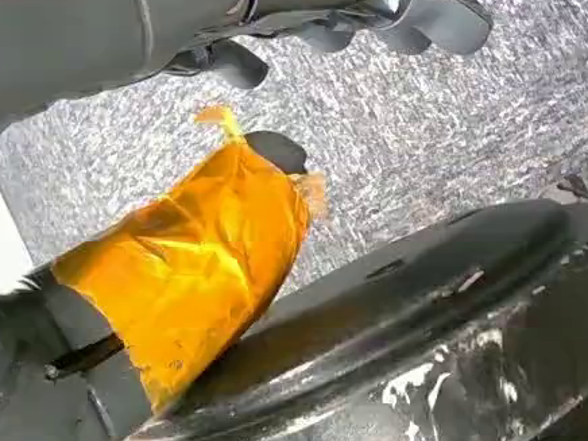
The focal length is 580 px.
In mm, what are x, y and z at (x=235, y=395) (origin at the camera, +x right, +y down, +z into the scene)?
(-10, 30, 102)

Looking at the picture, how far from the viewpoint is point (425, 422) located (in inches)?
3.40

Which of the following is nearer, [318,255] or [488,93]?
[488,93]

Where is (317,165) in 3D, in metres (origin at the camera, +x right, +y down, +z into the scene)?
(0.047, -0.105, 1.095)

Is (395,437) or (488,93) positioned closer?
(395,437)

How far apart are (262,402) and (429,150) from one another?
35.30 inches

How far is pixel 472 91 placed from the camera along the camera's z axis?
88.0 centimetres

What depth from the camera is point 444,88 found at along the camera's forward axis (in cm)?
90.8

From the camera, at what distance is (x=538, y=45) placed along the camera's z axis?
805mm

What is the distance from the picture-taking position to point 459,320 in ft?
0.301

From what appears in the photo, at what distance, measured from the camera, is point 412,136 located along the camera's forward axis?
0.963 metres

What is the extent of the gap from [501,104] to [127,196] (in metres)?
0.952

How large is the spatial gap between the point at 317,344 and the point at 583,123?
82.2 centimetres

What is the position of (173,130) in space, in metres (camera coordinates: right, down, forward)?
(-0.265, -0.202, 1.310)

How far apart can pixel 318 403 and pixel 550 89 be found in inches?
33.05

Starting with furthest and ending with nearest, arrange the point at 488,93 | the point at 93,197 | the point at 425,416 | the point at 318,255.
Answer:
1. the point at 93,197
2. the point at 318,255
3. the point at 488,93
4. the point at 425,416

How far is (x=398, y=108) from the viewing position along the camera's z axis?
3.170ft

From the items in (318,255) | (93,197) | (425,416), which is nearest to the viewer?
(425,416)

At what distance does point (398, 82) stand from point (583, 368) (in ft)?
2.981

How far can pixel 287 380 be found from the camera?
0.097 metres

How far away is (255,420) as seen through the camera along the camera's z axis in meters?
0.095

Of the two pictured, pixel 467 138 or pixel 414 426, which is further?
pixel 467 138

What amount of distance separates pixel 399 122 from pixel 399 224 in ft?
0.596
